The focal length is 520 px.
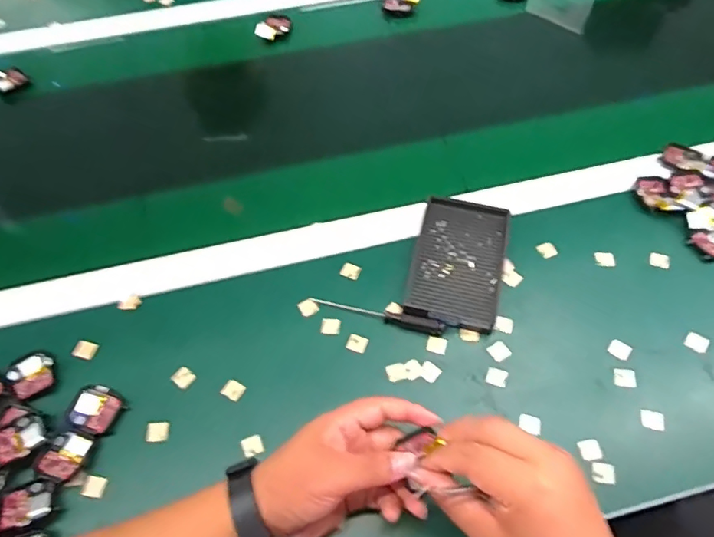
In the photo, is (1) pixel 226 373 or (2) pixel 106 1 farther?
(2) pixel 106 1

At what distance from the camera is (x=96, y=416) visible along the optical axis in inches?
18.16

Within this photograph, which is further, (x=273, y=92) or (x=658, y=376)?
(x=273, y=92)

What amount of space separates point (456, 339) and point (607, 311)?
155 millimetres

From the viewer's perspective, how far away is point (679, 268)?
532mm

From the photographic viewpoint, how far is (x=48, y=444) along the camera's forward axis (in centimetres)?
44.3

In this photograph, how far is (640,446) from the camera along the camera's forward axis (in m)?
0.446

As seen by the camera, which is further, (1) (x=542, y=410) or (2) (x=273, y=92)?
(2) (x=273, y=92)

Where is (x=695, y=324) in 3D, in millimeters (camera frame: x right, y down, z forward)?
(333, 55, 507)

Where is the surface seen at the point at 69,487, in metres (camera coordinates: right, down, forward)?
(-0.241, 0.183, 0.433)

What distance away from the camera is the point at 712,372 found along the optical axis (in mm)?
479

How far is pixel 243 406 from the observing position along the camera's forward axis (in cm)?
47.2

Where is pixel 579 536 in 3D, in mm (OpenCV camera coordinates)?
(128, 155, 298)

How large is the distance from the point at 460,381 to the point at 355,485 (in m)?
0.157

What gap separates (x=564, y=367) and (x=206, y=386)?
1.097 feet

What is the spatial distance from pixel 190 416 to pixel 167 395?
0.098ft

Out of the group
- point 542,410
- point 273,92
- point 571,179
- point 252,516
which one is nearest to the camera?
point 252,516

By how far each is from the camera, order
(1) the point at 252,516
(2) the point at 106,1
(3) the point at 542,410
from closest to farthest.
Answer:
1. (1) the point at 252,516
2. (3) the point at 542,410
3. (2) the point at 106,1

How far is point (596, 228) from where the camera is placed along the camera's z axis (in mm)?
557

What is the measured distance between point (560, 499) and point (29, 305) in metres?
0.547

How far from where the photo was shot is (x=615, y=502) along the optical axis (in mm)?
430

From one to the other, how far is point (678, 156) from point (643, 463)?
1.190ft

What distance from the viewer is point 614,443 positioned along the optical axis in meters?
0.450
